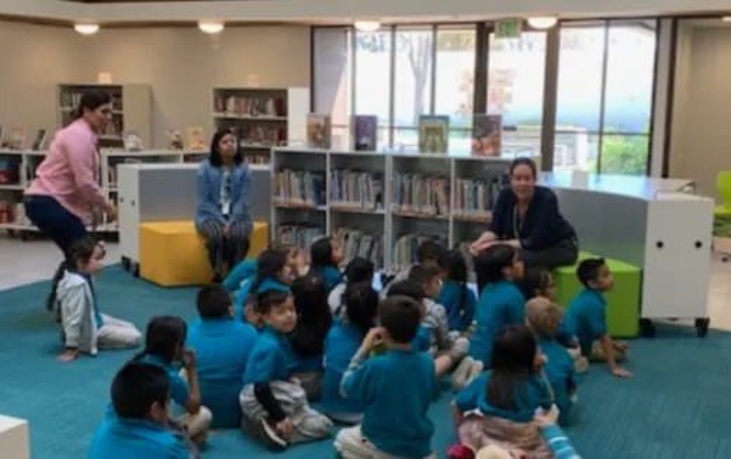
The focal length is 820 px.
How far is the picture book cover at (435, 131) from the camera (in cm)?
671.5
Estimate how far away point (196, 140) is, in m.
9.258
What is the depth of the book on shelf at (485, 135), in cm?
644.1
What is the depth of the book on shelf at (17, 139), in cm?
915.6
